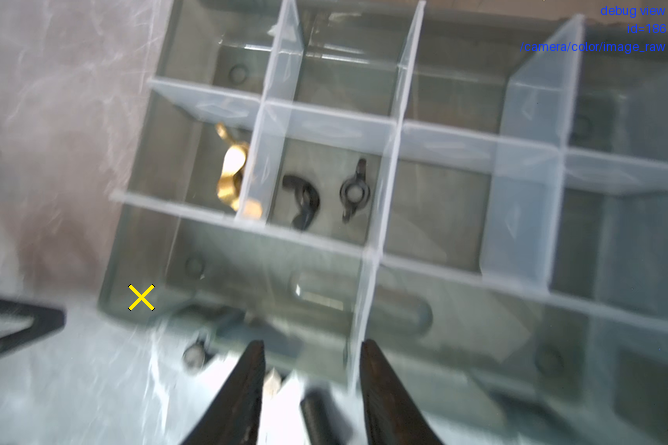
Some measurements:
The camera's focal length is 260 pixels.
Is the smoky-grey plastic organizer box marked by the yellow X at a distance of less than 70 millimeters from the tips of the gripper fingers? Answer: no
